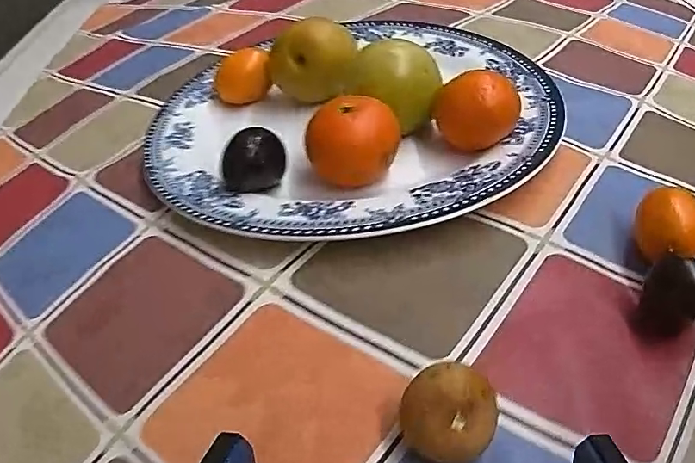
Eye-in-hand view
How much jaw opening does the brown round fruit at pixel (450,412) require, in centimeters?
2.6 cm, roughly.
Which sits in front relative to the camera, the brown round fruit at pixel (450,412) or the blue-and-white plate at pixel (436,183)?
The brown round fruit is closer to the camera.
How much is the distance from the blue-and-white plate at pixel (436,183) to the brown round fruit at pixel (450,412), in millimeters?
Approximately 113 mm.
